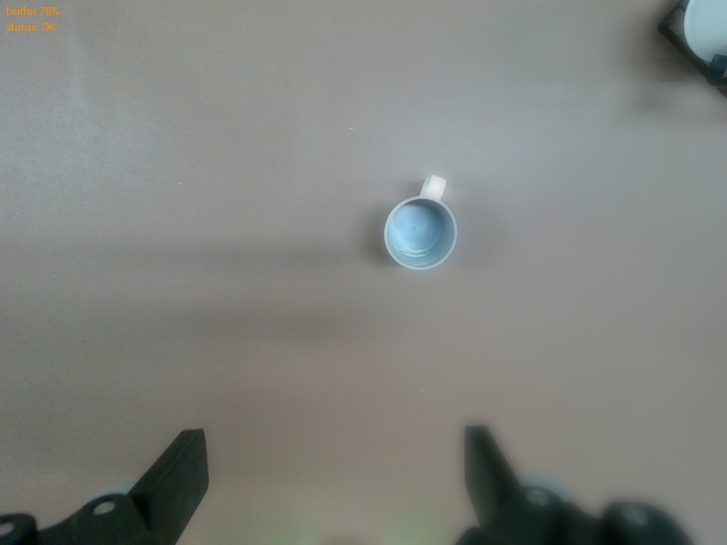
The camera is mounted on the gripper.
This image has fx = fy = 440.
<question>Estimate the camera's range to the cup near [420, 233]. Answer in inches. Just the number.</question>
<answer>22.8</answer>
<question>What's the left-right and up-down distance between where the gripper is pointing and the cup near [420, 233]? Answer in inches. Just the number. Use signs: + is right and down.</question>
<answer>[+3.4, -2.6]</answer>
